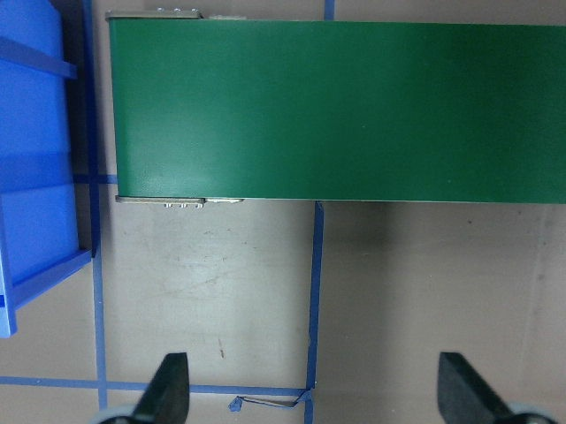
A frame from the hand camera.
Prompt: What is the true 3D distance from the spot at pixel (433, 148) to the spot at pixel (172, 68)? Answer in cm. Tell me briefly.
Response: Between the spot at pixel (433, 148) and the spot at pixel (172, 68), the distance is 23.7 cm.

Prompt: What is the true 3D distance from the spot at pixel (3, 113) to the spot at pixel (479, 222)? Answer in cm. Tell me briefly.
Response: Between the spot at pixel (3, 113) and the spot at pixel (479, 222), the distance is 45.3 cm.

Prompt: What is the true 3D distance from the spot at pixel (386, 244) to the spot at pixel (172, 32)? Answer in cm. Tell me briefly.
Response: Between the spot at pixel (386, 244) and the spot at pixel (172, 32), the distance is 29.3 cm.

